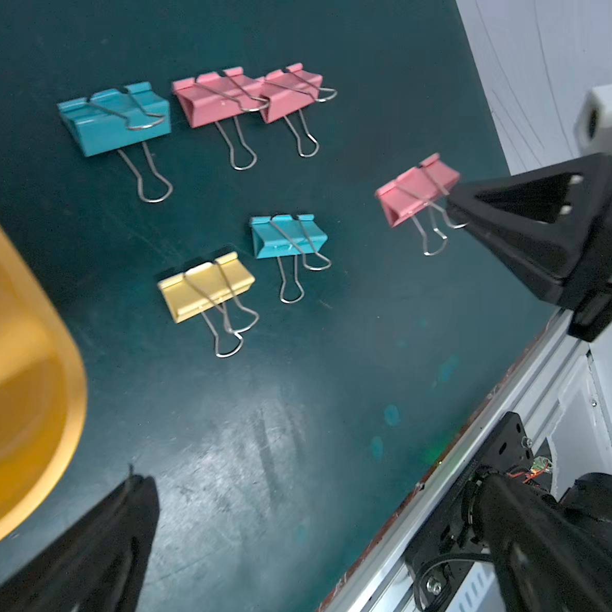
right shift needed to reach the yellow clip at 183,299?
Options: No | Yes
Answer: No
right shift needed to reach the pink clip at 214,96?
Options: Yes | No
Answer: No
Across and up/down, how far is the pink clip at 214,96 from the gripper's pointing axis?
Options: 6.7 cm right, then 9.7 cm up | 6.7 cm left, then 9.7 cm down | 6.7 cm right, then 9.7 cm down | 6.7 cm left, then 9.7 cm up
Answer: 6.7 cm left, then 9.7 cm up
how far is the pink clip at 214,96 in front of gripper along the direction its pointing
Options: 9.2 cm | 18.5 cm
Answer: 18.5 cm
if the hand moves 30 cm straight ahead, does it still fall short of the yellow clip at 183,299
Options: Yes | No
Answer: No
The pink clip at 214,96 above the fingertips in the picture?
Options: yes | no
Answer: yes
